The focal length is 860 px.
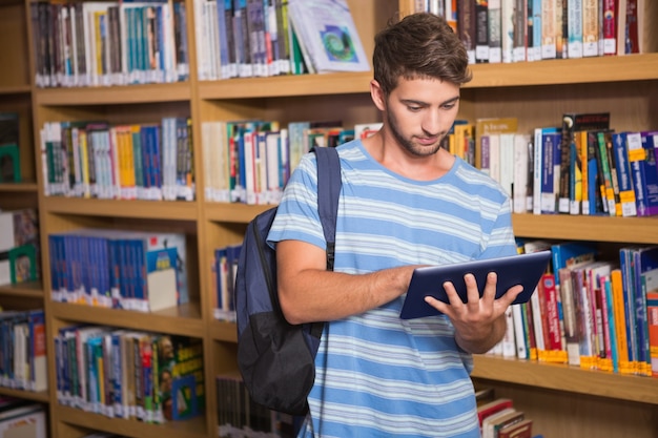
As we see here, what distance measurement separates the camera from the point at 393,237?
5.63 ft

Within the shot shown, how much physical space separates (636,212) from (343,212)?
37.3 inches

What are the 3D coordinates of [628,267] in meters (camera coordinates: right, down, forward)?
(0.79, 0.13, 2.28)

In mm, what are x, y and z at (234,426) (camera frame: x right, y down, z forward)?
(-335, 742, 3076)

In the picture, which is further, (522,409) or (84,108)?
(84,108)

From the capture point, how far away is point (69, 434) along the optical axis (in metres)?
3.68

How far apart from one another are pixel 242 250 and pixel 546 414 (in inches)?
54.0

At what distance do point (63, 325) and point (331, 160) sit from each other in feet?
7.53

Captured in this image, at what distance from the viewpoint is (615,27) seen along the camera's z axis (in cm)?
227

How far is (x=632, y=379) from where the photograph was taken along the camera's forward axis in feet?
7.46

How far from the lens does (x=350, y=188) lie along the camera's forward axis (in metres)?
1.75

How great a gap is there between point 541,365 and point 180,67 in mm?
1643

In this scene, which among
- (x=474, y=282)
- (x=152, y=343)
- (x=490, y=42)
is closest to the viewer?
(x=474, y=282)

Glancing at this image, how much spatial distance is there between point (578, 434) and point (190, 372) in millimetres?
1470

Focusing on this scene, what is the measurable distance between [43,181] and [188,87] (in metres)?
0.90

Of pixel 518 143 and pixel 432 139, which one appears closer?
pixel 432 139

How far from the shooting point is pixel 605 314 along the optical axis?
2326 mm

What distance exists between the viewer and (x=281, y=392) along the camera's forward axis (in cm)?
180

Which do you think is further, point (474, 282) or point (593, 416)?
point (593, 416)

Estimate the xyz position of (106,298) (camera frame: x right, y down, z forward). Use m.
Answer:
(-0.89, 0.32, 3.44)

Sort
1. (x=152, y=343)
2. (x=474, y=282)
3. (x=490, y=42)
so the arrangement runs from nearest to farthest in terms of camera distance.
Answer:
1. (x=474, y=282)
2. (x=490, y=42)
3. (x=152, y=343)

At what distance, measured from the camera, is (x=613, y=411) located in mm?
2641

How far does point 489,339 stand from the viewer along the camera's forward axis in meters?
1.74
